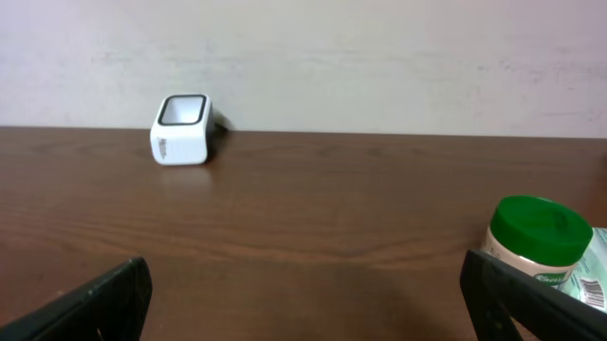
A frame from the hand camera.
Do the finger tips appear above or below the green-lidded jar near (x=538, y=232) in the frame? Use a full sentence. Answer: In the frame, the finger tips are below the green-lidded jar near (x=538, y=232).
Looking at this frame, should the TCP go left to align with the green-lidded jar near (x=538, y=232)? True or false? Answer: False
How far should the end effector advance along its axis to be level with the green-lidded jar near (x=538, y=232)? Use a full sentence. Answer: Looking down the gripper's axis, the fingertips are behind the green-lidded jar near (x=538, y=232) by 12.7 centimeters.
